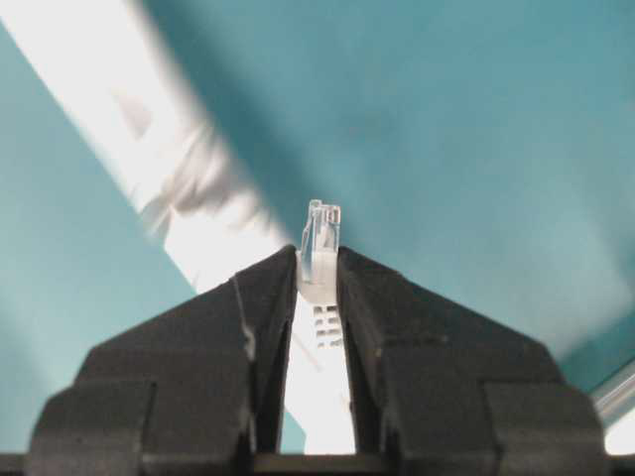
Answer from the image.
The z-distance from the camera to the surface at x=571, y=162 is 9.8 inches.
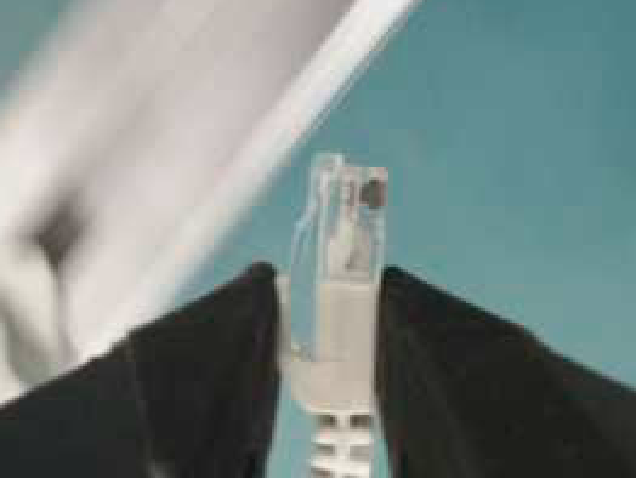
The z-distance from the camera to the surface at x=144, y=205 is 8.2 inches.
